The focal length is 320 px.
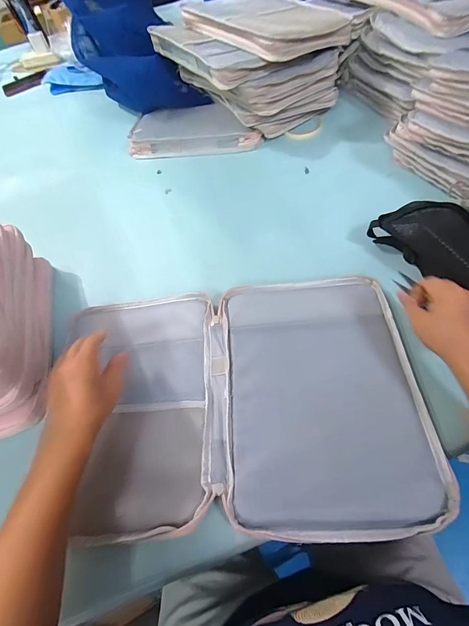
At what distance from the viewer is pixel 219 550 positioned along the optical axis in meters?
0.333

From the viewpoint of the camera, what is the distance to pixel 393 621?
0.227 metres

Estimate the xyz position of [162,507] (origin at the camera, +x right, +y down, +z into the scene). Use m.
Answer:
(-0.076, 0.205, 0.333)

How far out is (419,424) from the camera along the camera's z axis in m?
0.358

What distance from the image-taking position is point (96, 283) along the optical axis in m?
0.554

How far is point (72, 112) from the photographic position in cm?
88.2

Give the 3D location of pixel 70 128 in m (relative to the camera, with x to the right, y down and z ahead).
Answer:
(-0.436, -0.486, 0.847)

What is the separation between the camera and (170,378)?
42.4cm

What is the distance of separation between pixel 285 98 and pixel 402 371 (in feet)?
1.873

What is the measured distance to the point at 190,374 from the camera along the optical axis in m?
0.425

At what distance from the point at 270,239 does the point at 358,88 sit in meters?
0.456

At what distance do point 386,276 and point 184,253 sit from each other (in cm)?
34.1

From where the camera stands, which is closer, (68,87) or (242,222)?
(242,222)

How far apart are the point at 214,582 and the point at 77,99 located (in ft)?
3.805

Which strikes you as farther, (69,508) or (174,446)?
(174,446)

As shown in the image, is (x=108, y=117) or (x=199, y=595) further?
(x=108, y=117)

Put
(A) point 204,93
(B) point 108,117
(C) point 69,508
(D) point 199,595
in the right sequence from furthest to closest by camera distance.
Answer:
(B) point 108,117 → (A) point 204,93 → (D) point 199,595 → (C) point 69,508

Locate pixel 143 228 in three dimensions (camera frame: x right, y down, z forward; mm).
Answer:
(-177, -161, 616)

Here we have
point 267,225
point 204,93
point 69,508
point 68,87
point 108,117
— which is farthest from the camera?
point 68,87

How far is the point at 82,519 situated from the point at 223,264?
0.409m

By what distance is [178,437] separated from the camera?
0.379 m

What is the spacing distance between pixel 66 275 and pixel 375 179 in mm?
575

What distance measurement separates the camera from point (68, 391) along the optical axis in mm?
315
